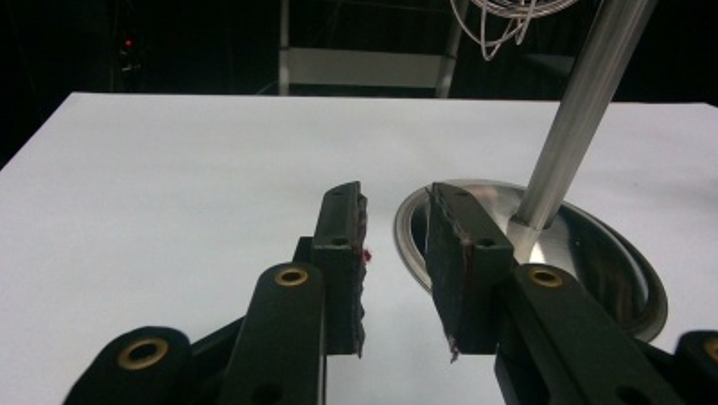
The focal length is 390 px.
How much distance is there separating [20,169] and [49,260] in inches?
3.95

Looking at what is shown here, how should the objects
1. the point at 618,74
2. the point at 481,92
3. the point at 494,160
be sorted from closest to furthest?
the point at 618,74 → the point at 494,160 → the point at 481,92

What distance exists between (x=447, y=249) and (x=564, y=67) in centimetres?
179.1

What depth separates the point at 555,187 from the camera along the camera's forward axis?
0.196 metres

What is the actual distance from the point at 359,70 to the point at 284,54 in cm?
31.7

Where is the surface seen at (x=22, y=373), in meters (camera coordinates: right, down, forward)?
(-0.117, 0.060, 0.134)

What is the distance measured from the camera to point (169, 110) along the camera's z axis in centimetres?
33.9

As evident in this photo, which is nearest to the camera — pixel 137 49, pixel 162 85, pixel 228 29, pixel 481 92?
pixel 228 29

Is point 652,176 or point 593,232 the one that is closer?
point 593,232

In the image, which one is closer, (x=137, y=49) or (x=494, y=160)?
(x=494, y=160)

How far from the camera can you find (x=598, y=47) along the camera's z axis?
16.4cm

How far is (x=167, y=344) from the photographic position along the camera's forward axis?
57 mm

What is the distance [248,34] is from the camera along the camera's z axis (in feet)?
5.725

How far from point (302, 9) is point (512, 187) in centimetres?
159.2

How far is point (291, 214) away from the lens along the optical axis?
232 millimetres

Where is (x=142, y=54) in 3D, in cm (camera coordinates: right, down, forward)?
(-92.1, -63.1, 165.3)

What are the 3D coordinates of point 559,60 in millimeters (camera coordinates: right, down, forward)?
(874, -623, 1695)

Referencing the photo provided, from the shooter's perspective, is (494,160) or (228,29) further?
(228,29)

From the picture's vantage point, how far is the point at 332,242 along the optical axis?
3.00 inches

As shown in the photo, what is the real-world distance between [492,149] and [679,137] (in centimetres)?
26.1

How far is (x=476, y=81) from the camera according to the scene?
206.9 cm

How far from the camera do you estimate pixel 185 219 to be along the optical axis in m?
0.216

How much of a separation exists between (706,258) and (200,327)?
29.2cm
